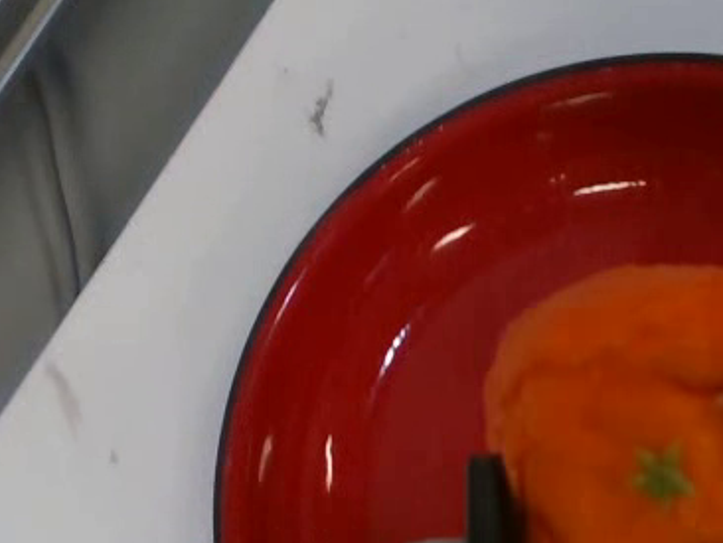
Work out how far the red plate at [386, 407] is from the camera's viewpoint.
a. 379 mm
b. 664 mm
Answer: a
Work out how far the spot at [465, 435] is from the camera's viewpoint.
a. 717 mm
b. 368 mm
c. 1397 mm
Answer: b
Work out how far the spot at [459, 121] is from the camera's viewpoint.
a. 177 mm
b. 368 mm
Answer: b
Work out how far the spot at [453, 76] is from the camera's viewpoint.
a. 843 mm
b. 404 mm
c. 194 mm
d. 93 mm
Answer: b
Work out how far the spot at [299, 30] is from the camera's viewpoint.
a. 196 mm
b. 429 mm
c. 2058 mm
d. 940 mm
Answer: b
